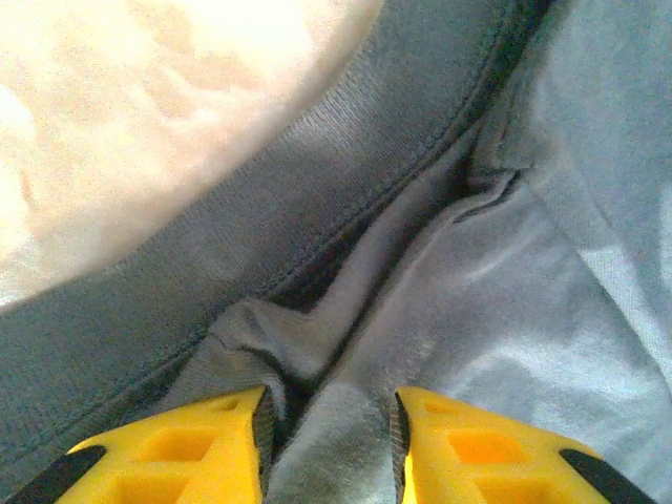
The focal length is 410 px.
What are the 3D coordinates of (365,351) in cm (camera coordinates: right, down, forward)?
(0.8, 2.1, 8.9)

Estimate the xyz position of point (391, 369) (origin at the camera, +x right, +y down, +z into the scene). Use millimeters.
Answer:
(14, 26, 94)

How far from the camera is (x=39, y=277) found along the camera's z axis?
76 millimetres

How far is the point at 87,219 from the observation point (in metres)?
0.076

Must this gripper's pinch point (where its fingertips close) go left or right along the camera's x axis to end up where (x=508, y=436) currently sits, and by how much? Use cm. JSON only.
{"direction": "right", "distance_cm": 3.0}

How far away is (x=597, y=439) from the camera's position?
0.148 metres

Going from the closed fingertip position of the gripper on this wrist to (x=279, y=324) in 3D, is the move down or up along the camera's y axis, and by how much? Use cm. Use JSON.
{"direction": "up", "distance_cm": 2.0}

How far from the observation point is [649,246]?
0.370 ft

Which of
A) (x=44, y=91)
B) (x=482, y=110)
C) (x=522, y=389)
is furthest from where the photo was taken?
(x=522, y=389)

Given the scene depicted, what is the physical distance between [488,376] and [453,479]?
61 mm

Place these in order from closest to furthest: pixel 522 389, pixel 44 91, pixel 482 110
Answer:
pixel 44 91, pixel 482 110, pixel 522 389

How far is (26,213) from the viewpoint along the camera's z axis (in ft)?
0.234

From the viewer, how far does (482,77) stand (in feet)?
0.282

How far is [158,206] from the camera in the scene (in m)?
0.079

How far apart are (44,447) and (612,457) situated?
18.5 centimetres

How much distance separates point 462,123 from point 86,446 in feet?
0.298

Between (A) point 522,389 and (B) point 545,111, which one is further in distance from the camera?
(A) point 522,389

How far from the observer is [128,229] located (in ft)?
0.258

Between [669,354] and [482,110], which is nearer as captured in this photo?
[482,110]

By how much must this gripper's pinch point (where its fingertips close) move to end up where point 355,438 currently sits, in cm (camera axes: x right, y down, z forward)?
(0.5, 0.8, 0.1)

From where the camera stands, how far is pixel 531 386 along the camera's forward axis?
12.4cm

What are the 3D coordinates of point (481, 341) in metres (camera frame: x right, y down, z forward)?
(0.038, 0.022, 0.103)

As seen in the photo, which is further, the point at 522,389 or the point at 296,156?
the point at 522,389

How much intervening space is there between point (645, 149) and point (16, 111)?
0.436 ft

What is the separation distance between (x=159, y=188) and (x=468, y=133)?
0.208 ft

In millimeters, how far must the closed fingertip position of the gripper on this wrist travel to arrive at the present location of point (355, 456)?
14

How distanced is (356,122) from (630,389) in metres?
0.134
